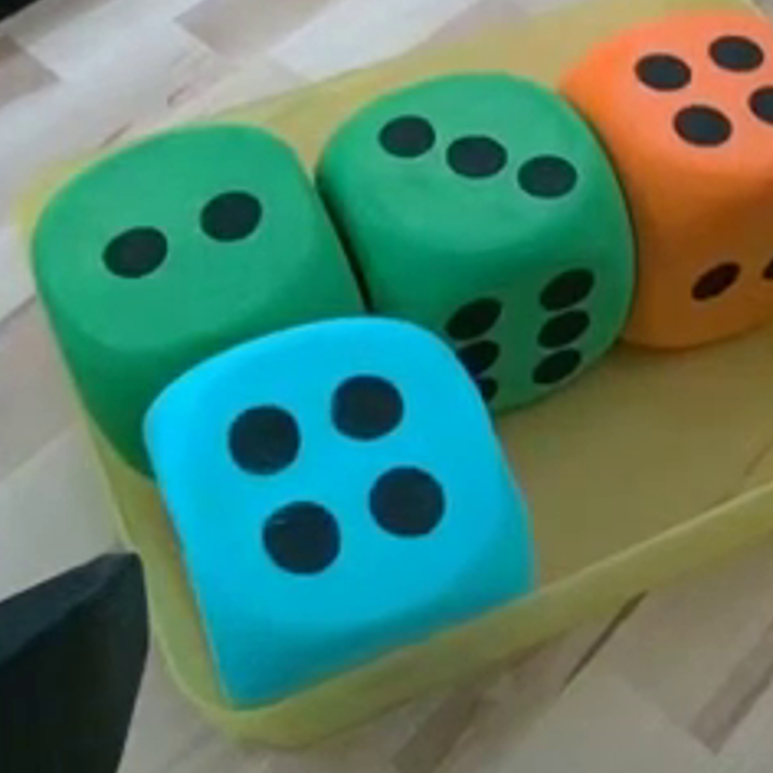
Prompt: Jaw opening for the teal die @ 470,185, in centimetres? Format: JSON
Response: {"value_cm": 7.6}

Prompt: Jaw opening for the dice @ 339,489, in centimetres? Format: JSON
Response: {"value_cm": 7.6}

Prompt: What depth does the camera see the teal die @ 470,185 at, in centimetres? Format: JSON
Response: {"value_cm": 29.7}

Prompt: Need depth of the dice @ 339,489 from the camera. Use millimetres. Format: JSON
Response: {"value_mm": 241}

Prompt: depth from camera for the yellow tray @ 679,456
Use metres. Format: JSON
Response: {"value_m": 0.346}

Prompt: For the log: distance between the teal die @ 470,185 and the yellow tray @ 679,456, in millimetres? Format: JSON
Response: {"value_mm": 115}

